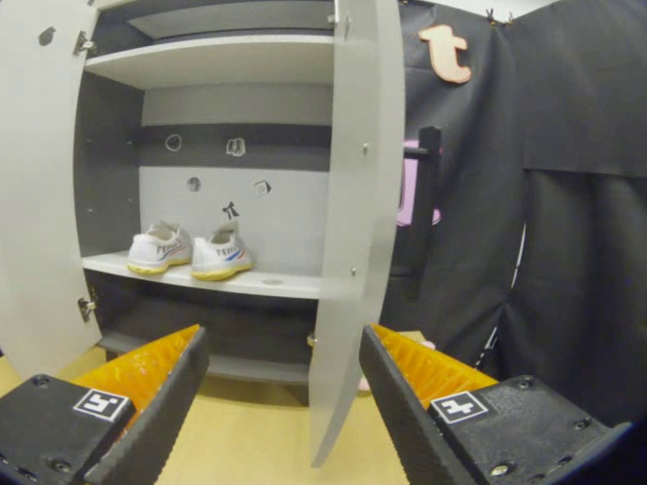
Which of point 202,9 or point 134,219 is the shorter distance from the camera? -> Point 202,9.
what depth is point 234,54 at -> 40.8 centimetres.
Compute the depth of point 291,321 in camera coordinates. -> 69.8 centimetres.
